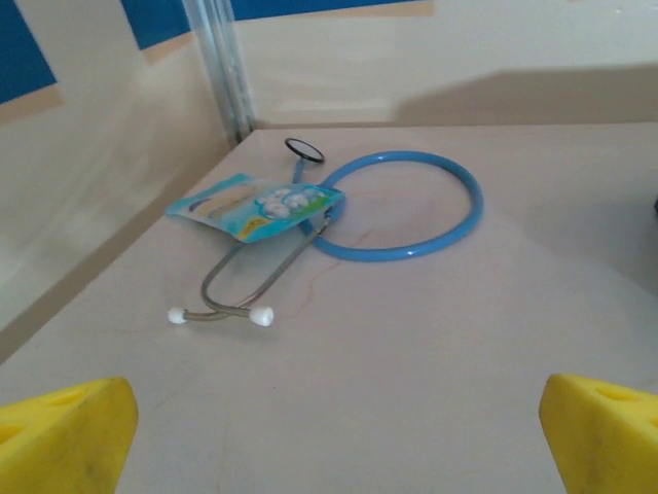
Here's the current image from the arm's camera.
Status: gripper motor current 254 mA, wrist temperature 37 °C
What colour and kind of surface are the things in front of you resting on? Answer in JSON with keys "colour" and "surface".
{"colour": "pale off-white", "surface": "flat tabletop"}
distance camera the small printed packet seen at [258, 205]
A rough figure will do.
32 centimetres
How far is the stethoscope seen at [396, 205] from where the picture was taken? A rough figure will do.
35 centimetres
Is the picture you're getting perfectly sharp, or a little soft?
The picture is a little soft and slightly grainy.
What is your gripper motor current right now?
My gripper motor current is 254 mA.
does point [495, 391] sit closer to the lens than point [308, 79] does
Yes
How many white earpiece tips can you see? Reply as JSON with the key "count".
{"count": 2}
